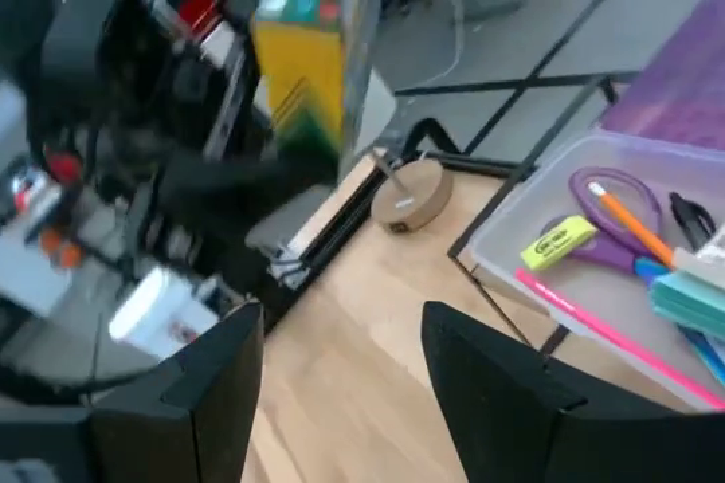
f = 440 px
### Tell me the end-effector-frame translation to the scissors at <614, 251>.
right by 0.195 metres; down by 0.048 metres; forward by 0.167 metres

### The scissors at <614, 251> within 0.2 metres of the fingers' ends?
no

